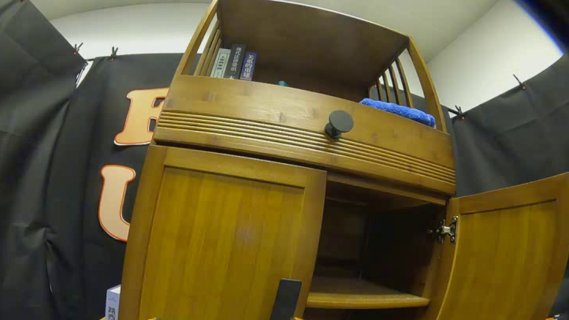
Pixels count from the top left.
What's the range from the camera to the surface at column 255, row 167 (centimeters)? Leave out the unit. 35.9
The surface at column 396, row 281 is how far from the surface at column 359, row 29 (centimeters)? Leave out the unit. 78.5
Which lies at the greater depth: the surface at column 396, row 281 or the surface at column 333, row 138? surface at column 396, row 281
Can you measure the surface at column 255, row 167 to the surface at column 297, row 85 (centimeters)? Leave out the unit. 64.4
Estimate the distance between the camera and the surface at column 250, row 186. Use centimeters. Leave out the unit. 35.0
Report the depth value at the surface at column 359, row 29. Use centimeters. Leave out the unit. 66.3
